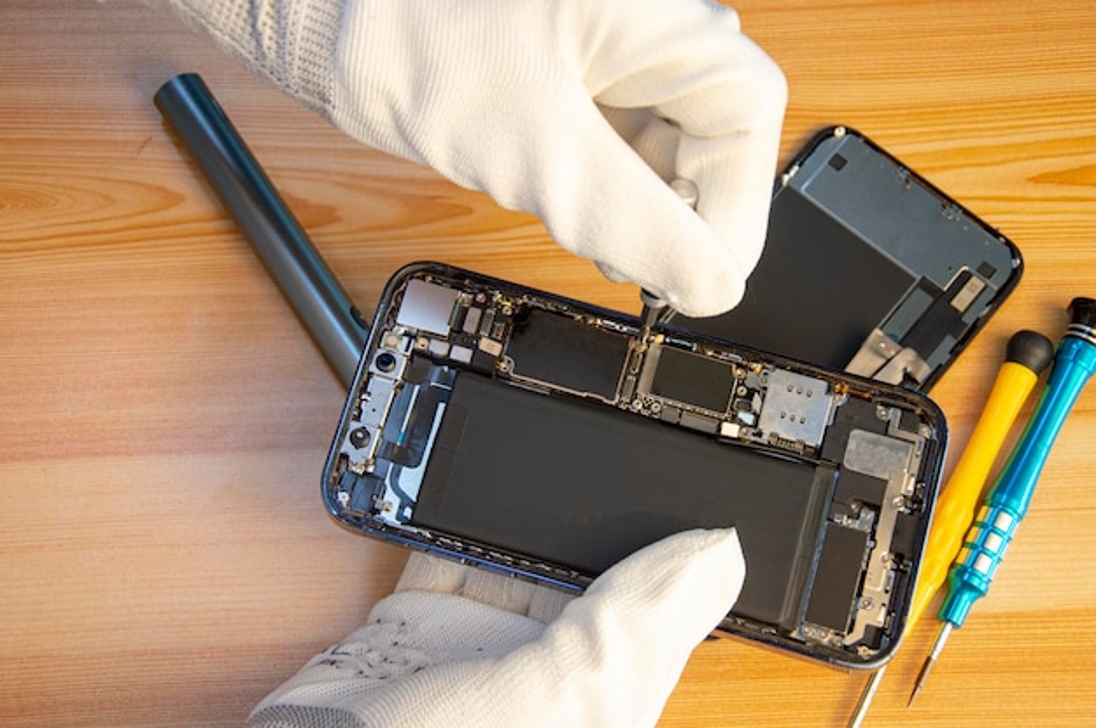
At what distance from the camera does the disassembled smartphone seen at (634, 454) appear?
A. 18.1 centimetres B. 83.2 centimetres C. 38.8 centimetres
C.
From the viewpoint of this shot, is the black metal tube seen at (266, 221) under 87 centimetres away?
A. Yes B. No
A.
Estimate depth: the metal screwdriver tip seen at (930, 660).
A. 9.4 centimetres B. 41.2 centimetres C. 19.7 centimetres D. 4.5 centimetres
B.
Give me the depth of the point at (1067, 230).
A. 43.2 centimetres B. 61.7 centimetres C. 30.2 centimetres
A.
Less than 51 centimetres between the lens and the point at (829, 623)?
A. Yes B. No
A.
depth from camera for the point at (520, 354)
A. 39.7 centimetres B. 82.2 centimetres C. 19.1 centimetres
A.
